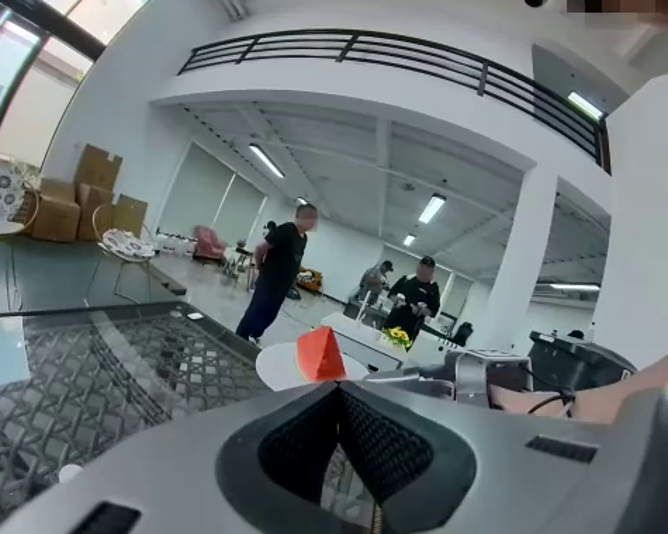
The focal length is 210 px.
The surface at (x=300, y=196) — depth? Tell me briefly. Roughly 5.02m.
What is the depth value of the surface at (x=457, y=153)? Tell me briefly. Roughly 1.89m.
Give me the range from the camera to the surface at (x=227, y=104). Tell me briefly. About 2.47m.
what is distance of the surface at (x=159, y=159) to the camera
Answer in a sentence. That's 2.85m.
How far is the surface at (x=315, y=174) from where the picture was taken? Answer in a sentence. The surface at (x=315, y=174) sits about 4.18m away.
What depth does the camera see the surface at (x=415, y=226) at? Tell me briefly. 4.47m or so.
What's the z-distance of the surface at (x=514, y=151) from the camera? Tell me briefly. Looks like 1.22m.
